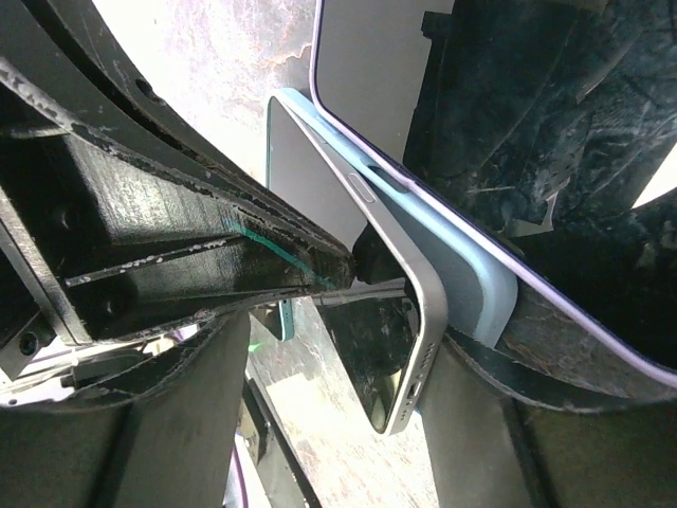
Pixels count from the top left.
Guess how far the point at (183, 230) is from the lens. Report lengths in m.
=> About 0.109 meters.
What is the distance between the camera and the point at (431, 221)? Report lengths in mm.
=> That's 106 millimeters.
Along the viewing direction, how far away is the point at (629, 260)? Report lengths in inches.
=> The point at (629, 260) sits about 2.7 inches away.
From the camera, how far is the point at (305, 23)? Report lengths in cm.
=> About 15.8 centimeters.
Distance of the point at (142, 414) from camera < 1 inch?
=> No
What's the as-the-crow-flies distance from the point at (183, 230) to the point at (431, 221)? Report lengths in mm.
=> Around 65 millimeters.
